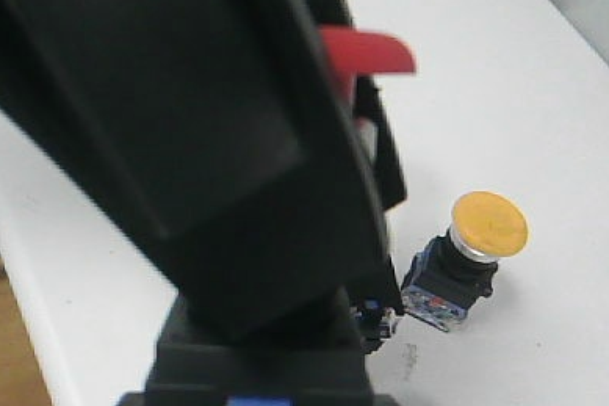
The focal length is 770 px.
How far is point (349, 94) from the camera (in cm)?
10.0
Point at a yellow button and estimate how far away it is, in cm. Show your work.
Position in the image: (490, 226)
Edges: (454, 206), (524, 241)
Span in the image = sqrt((524 - 454)**2 + (241 - 206)**2) = 78 px
Physical span ~ 3.8 cm
Distance = focal length * physical span / span in the image = 770 * 3.8 / 78 = 37.5 cm
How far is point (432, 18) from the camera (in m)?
0.55
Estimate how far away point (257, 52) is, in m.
0.07
